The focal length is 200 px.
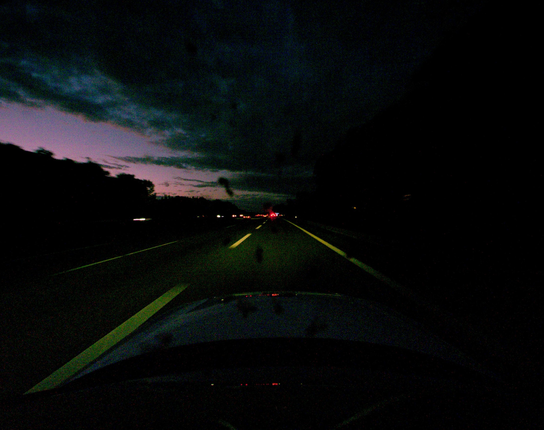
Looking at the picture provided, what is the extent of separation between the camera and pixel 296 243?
10.4 meters

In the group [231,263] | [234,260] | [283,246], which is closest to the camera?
[231,263]

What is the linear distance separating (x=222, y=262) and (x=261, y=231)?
1147 cm

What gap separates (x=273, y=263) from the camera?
6.33m

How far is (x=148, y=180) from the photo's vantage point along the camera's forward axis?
239 feet

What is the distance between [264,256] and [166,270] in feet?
10.3

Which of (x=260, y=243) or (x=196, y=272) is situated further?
(x=260, y=243)

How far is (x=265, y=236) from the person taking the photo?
13911 millimetres

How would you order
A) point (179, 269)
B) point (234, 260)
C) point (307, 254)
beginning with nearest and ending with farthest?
point (179, 269), point (234, 260), point (307, 254)

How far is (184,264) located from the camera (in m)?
6.42

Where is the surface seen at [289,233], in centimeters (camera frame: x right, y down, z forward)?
(107, 152, 1564)

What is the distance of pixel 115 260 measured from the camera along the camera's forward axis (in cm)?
702

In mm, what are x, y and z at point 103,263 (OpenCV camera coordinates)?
(-5632, 1602, 6668)

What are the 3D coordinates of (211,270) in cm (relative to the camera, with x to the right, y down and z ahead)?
(-176, 155, 557)

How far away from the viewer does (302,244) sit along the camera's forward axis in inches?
398

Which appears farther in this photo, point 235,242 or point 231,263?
point 235,242

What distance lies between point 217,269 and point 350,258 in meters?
4.26

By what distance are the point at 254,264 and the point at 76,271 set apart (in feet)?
16.3

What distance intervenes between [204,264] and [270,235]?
8263 millimetres

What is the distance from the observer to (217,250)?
888cm

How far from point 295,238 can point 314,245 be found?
104 inches

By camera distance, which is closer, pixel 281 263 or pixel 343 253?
pixel 281 263

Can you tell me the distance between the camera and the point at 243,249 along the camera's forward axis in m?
9.08
